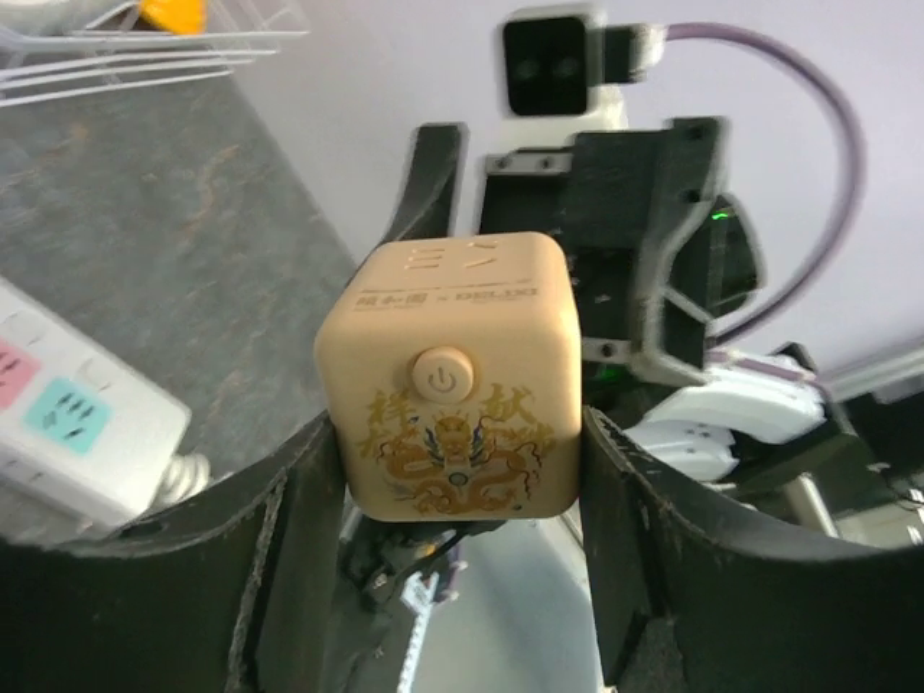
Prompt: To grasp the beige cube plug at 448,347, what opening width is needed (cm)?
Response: approximately 5.4 centimeters

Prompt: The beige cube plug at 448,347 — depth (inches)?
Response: approximately 4.5 inches

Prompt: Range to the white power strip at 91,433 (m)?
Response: approximately 0.301 meters

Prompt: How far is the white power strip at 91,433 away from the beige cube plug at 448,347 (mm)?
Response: approximately 276 millimeters

